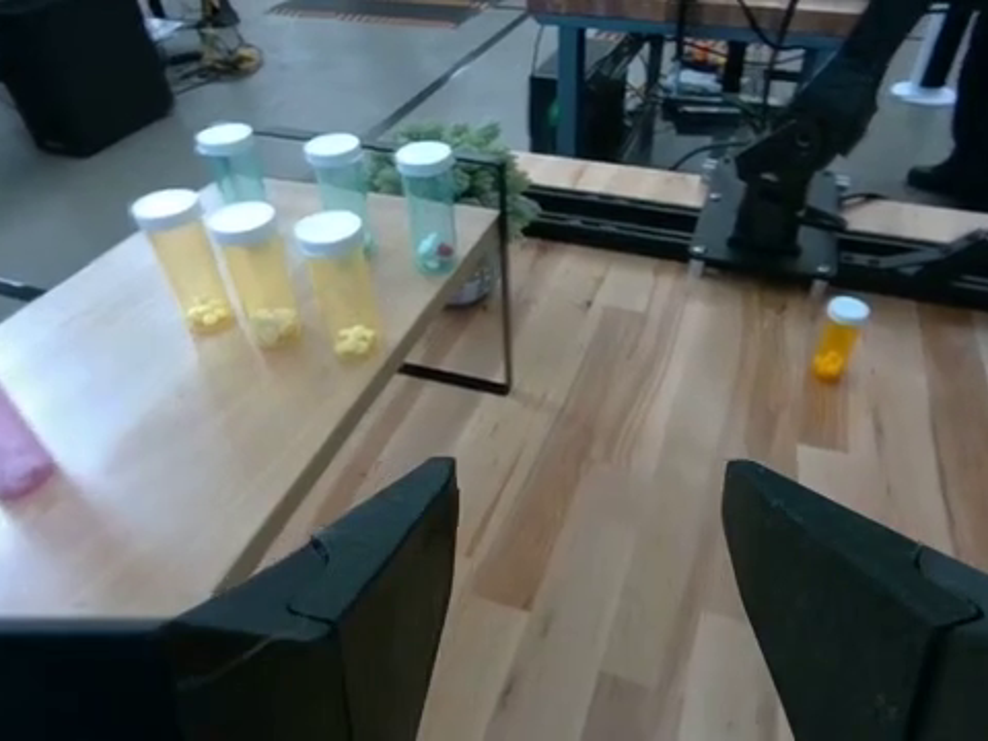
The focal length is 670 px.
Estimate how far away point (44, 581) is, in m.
0.215
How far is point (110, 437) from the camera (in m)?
0.264
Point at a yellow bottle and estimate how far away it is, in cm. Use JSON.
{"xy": [165, 208], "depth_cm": 28.2}
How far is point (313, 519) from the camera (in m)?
0.412
